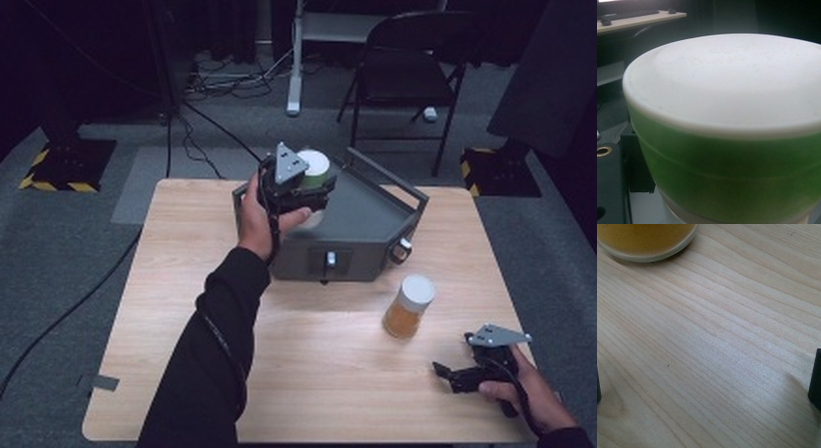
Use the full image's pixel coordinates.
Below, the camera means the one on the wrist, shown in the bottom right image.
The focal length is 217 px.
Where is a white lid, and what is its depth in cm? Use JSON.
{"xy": [642, 238], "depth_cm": 10.4}
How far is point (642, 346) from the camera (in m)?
0.102
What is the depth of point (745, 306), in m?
0.112
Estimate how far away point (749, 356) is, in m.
0.100
